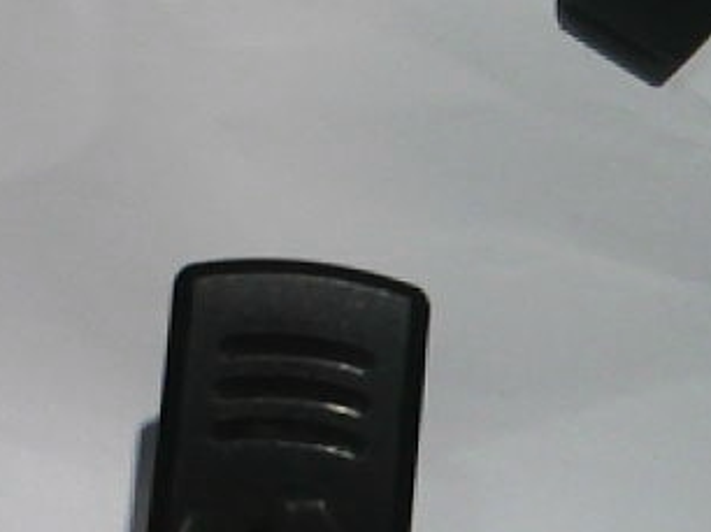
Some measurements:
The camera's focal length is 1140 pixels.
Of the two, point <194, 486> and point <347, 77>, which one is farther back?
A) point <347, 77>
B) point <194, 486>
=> A
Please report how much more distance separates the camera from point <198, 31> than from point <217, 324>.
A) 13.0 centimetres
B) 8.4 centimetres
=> A
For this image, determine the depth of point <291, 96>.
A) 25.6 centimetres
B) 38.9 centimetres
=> A
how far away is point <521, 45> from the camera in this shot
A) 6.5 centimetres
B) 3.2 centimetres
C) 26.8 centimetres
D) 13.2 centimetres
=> C
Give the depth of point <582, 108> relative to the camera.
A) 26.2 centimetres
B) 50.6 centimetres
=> A
